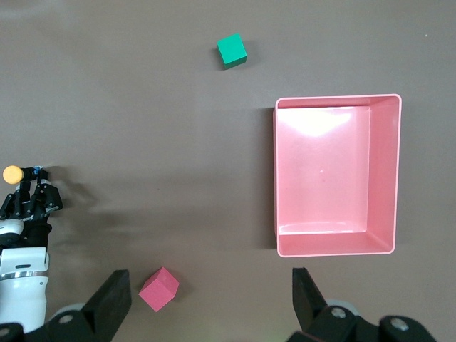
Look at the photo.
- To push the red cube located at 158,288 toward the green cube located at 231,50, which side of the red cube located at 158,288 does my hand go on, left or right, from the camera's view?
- left
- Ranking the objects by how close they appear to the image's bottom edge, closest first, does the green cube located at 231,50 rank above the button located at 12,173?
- no
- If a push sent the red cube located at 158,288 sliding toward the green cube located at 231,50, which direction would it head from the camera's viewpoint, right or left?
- right
